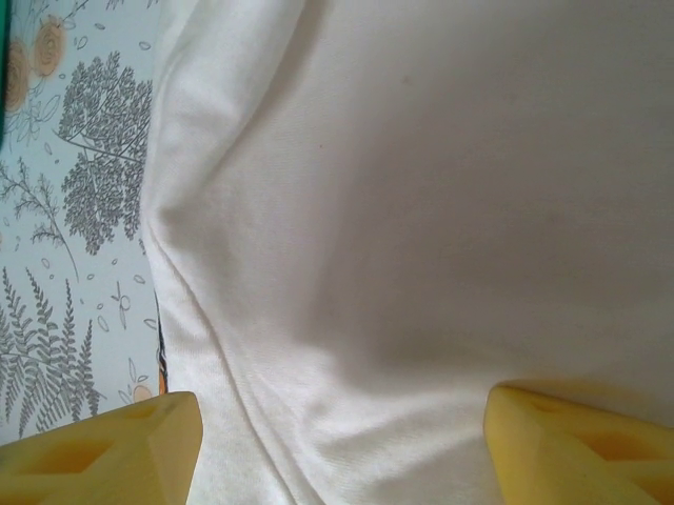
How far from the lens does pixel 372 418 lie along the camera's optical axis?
0.112m

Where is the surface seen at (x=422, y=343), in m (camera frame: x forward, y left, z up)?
(0.105, -0.021, -0.023)

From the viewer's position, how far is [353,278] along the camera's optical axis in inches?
4.58

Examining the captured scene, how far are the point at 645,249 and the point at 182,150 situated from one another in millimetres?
139

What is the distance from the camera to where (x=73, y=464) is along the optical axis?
7.1 cm

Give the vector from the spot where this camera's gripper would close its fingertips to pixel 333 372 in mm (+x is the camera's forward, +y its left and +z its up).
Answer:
(23, 3, 1)

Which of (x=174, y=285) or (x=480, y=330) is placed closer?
(x=480, y=330)

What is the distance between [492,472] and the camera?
97 mm

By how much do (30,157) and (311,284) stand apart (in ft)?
0.647

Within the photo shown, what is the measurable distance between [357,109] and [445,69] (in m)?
0.026

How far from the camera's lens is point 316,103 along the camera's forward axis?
12.1 cm

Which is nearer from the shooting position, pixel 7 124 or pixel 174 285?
pixel 174 285

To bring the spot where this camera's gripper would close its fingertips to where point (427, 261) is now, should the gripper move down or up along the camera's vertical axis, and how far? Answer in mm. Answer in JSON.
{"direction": "up", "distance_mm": 33}

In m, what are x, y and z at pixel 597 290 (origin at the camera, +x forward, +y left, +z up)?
(0.088, -0.056, -0.008)

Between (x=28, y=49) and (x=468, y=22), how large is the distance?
0.775 ft

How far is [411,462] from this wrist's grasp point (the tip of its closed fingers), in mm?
31

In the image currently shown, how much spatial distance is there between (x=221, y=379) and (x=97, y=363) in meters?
0.090

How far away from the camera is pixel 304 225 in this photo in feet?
0.408

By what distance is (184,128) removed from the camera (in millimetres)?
145

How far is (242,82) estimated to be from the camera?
0.131m

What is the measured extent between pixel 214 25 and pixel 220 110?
2.9cm

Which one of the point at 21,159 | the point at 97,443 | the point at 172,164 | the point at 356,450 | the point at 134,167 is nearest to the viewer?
the point at 97,443

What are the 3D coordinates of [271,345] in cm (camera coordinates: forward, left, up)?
(13.1, 2.2, -3.0)

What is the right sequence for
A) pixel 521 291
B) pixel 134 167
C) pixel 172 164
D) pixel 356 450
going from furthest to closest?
1. pixel 134 167
2. pixel 172 164
3. pixel 356 450
4. pixel 521 291

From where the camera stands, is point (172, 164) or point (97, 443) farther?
point (172, 164)

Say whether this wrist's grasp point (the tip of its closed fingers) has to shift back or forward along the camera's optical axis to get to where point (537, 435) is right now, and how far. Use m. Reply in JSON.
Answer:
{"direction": "back", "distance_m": 0.021}

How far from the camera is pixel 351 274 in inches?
4.59
